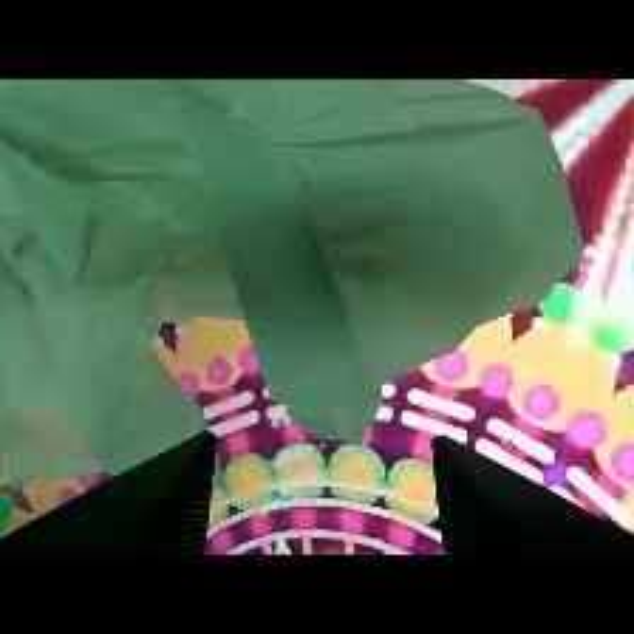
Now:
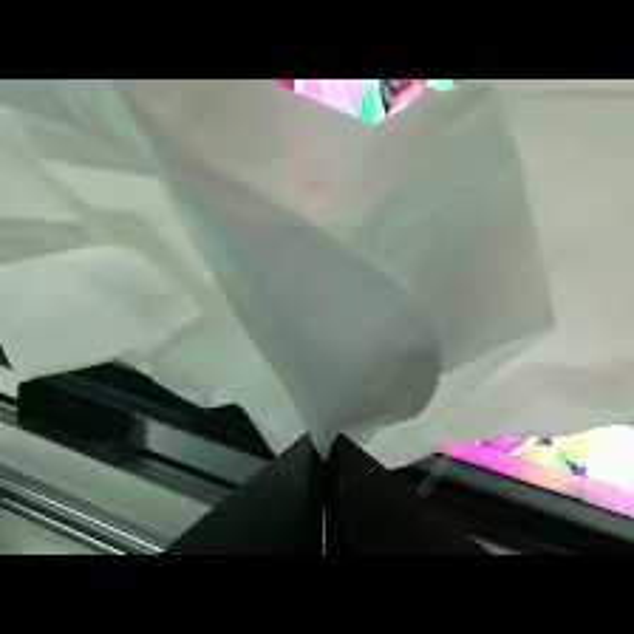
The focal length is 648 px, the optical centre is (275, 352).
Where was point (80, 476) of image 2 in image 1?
out of view
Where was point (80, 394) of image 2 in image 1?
out of view
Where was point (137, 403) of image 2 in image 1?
out of view
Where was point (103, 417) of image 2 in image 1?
out of view
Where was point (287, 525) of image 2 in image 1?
on the gripper
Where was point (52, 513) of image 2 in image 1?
out of view
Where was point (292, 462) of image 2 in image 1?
on the gripper
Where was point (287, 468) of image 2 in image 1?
on the gripper
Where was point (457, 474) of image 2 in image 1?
out of view
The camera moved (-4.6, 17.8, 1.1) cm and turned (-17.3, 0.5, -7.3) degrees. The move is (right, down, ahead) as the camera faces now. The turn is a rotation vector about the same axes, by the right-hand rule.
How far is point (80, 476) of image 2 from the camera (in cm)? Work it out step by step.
Same point in image 1: out of view, so can't triangulate
Depth by eye ≈ 50.5 cm
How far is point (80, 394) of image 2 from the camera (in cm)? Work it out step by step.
Same point in image 1: out of view, so can't triangulate
Depth by eye ≈ 49.3 cm
